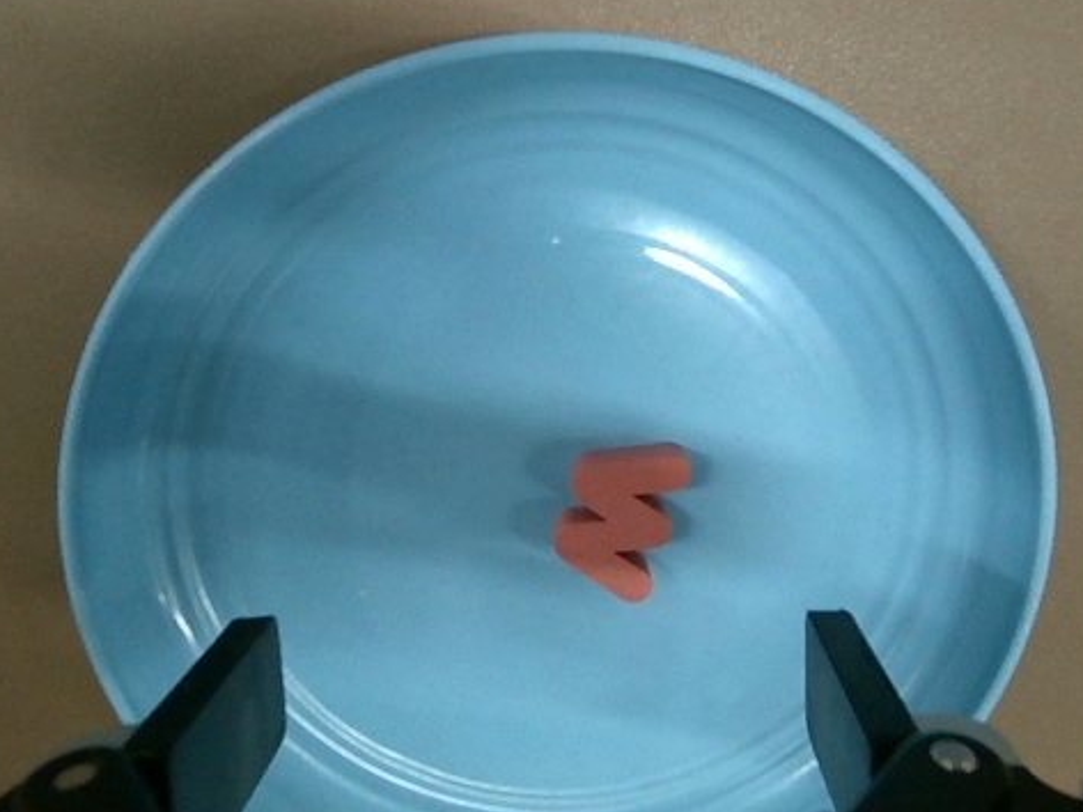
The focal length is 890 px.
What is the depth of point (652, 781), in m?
0.20
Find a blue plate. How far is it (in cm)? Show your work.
Location: (499, 258)
Opposite edges: (65, 441), (1052, 441)
Apparent size = 1052 − 65 = 987 px
Actual size ≈ 18.9 cm
Depth = focal length × actual size ÷ apparent size = 890 × 18.9 ÷ 987 = 17.0 cm
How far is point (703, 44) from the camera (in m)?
0.18
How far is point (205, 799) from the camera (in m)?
0.12
